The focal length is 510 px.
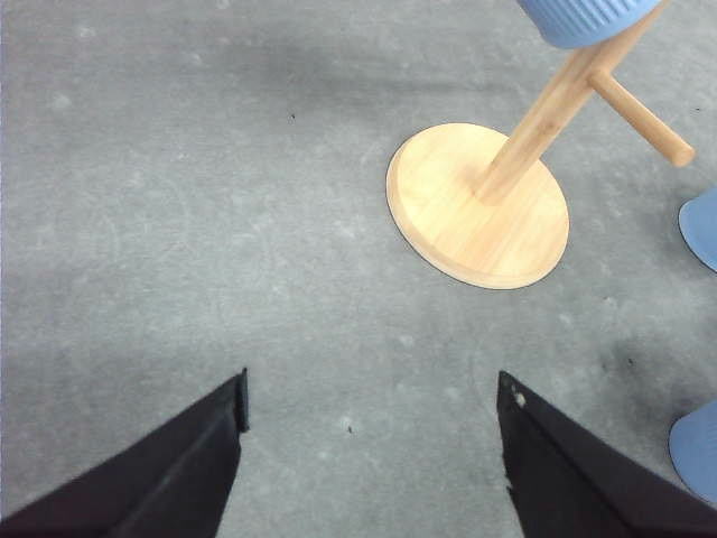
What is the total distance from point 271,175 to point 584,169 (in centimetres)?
28.5

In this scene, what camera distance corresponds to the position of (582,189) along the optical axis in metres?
0.46

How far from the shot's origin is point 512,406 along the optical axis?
0.11m

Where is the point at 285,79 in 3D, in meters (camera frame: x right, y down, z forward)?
(-0.073, -0.157, 0.425)

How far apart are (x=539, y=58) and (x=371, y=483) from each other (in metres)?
0.45

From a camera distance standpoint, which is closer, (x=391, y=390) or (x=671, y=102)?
(x=391, y=390)

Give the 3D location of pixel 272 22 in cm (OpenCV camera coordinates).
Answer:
(-8.9, -21.7, 45.4)

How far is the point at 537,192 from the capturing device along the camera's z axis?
0.42 metres

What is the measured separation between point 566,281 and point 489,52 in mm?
259

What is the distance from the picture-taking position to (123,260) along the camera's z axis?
0.32m

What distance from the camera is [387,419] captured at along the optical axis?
0.31 meters

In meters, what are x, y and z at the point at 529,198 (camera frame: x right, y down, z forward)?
(0.126, -0.056, 0.413)

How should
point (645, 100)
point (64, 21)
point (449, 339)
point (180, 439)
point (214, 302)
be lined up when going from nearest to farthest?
point (180, 439) → point (214, 302) → point (449, 339) → point (64, 21) → point (645, 100)

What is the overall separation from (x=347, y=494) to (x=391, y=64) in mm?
365

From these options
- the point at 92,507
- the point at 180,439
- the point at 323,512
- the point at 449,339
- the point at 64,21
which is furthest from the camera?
the point at 64,21

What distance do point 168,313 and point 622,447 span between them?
1.004 feet

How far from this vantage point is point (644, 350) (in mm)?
387

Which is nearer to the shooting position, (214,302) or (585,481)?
(585,481)

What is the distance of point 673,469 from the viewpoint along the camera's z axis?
34.5cm

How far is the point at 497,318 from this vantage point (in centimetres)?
36.6

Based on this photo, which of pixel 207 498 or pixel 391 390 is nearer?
pixel 207 498

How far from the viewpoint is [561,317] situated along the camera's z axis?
381mm

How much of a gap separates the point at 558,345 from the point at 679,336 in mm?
112
